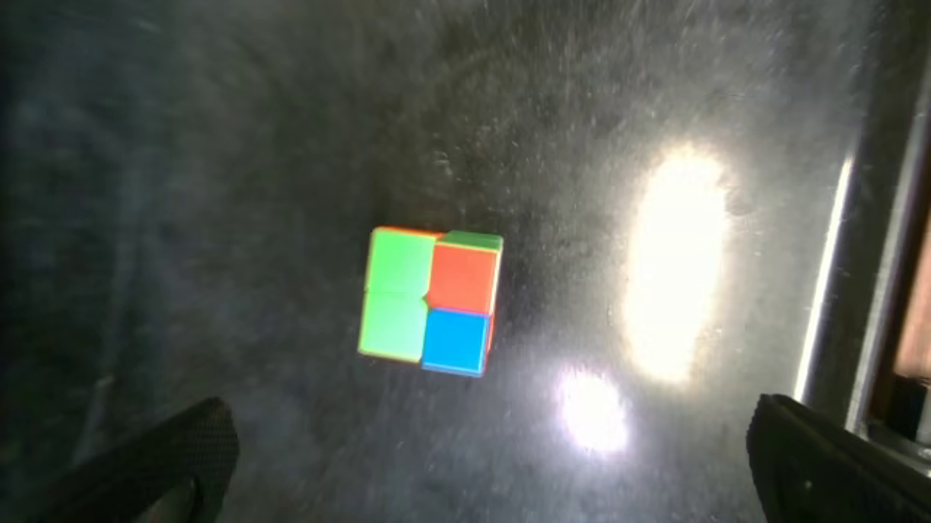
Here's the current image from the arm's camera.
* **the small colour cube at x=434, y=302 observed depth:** 19.1 cm
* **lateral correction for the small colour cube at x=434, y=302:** left
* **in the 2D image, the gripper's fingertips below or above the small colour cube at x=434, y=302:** below
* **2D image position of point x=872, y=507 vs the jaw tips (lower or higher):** lower
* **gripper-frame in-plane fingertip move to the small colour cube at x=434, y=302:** left: 1.3 cm, down: 2.9 cm
